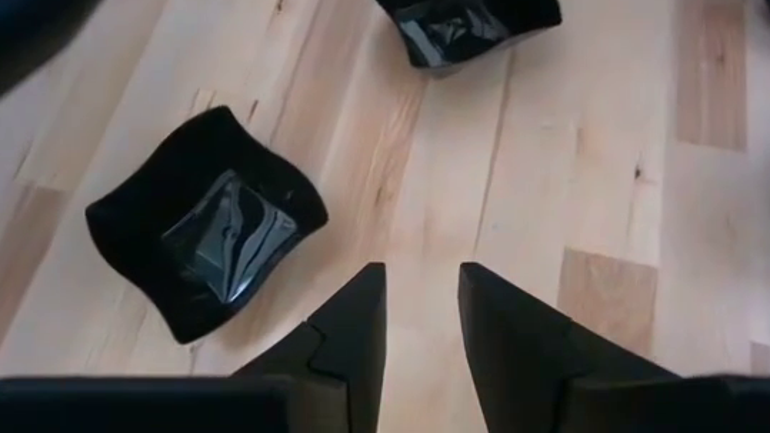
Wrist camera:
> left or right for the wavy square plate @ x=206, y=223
left
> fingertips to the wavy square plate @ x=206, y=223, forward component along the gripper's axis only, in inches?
approx. 5.0in
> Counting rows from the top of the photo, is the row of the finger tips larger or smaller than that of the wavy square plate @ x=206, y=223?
larger
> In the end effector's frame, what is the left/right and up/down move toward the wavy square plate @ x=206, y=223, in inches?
4.1in to the left, 1.4in down
